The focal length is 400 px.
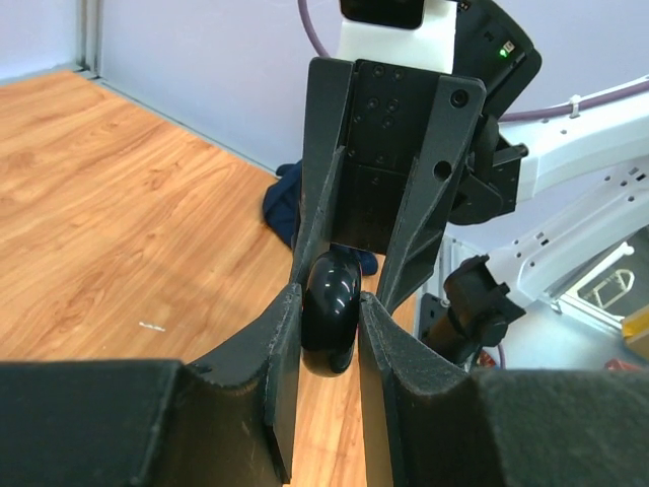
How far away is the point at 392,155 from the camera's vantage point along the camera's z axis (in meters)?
0.204

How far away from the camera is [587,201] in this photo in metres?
0.412

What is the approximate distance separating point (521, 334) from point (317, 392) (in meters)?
0.414

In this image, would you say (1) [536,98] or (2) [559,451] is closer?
(2) [559,451]

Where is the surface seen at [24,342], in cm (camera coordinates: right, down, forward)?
(-27.4, 8.5, 35.0)

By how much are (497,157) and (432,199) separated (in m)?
0.157

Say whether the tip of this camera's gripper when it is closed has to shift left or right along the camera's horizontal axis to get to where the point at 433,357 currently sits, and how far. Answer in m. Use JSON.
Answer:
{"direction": "right", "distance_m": 0.023}

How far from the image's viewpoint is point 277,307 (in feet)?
0.393

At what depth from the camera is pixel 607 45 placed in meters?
0.566

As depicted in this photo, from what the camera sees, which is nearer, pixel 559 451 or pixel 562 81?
pixel 559 451

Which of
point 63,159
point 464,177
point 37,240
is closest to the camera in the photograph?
point 464,177

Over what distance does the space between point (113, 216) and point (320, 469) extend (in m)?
0.383

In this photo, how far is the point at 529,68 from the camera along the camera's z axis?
261 millimetres

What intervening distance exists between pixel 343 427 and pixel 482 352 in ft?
0.869

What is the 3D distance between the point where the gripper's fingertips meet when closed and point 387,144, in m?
0.094

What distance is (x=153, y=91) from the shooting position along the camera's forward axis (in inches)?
30.74

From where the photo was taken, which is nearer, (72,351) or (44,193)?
(72,351)

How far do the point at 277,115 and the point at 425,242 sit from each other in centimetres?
62.5

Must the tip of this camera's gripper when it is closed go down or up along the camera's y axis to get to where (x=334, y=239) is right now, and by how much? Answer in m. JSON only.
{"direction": "up", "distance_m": 0.023}

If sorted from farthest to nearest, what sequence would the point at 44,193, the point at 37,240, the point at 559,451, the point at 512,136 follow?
the point at 44,193 > the point at 37,240 > the point at 512,136 > the point at 559,451

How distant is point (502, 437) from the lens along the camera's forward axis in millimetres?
31

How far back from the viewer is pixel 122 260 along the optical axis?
45.4cm

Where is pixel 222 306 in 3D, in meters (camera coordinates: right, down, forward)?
(-0.127, 0.070, 0.464)

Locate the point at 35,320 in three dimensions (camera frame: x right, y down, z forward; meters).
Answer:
(-0.278, 0.069, 0.368)

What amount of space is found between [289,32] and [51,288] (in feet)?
1.729

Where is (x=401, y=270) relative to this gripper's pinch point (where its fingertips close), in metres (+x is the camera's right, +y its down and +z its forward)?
(0.030, -0.009, 0.018)

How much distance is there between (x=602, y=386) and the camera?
33mm
